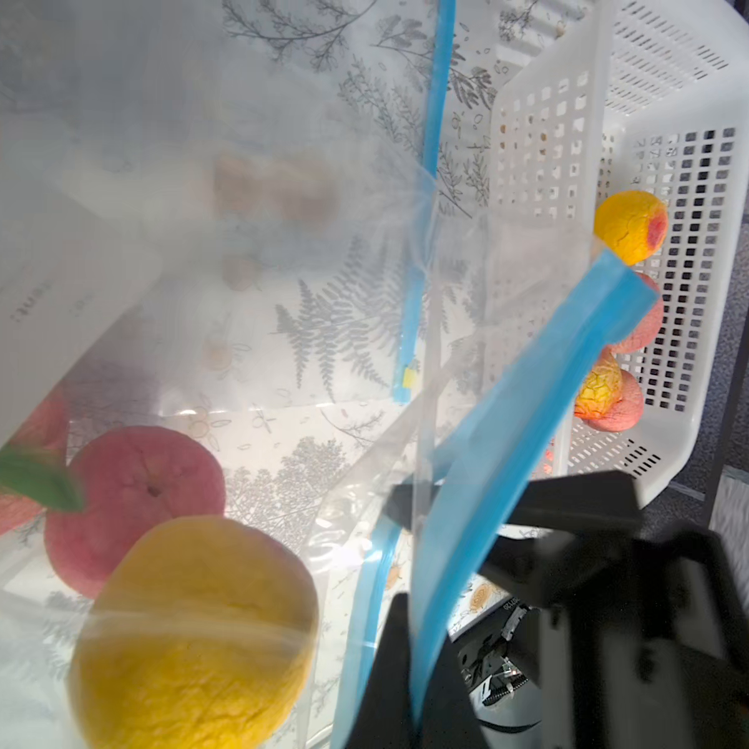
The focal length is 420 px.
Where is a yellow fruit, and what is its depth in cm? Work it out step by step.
Location: (633, 214)
Endpoints: (607, 198), (659, 247)
Size in pixels = √((659 − 607)² + (247 − 198)²) = 71 px
Physical size ≈ 6.1 cm
Distance = focal length × physical size / size in pixels = 420 × 6.1 / 71 = 36.1 cm
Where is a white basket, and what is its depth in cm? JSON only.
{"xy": [666, 138], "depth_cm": 39.3}
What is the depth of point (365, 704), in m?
0.065
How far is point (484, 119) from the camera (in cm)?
30.2
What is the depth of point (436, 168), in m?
0.284
